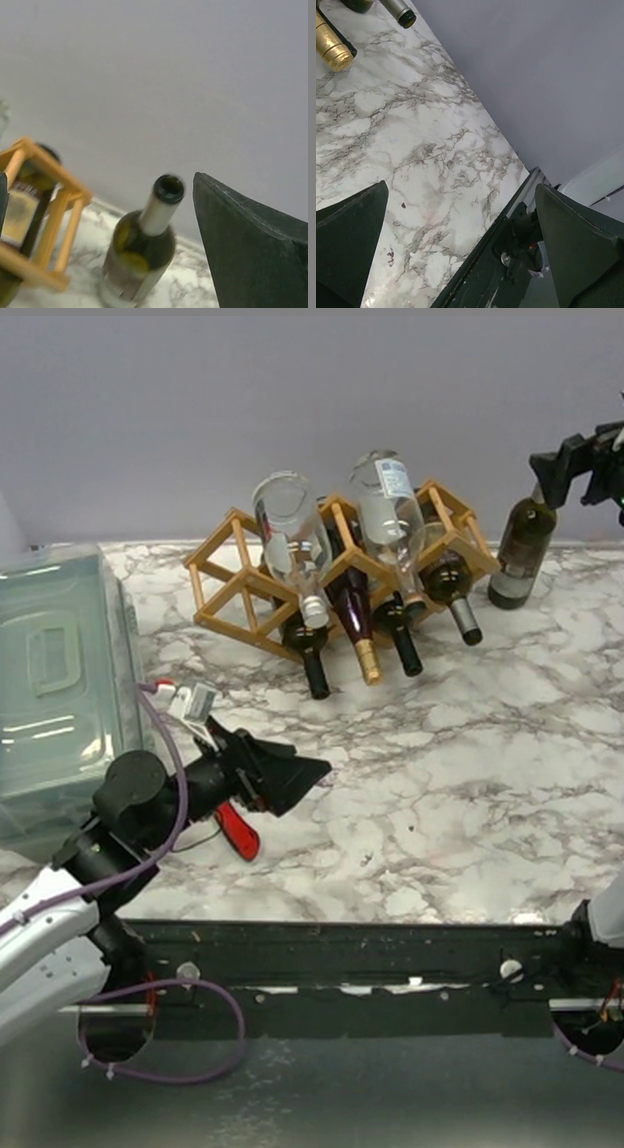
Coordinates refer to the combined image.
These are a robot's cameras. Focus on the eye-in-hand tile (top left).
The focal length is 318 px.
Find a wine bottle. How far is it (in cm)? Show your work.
Position in the image: (140, 254)
Edges: (113, 234), (173, 252)
Apparent span = √((173 - 113)² + (252 - 234)²) = 63 px
Actual span ≈ 6.9 cm
Depth = focal length · actual span / apparent span = 318 · 6.9 / 63 = 34.8 cm
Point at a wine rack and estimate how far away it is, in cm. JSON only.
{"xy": [57, 216], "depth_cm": 39.4}
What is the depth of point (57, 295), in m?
0.48
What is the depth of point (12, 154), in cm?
36.5
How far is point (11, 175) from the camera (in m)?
0.34
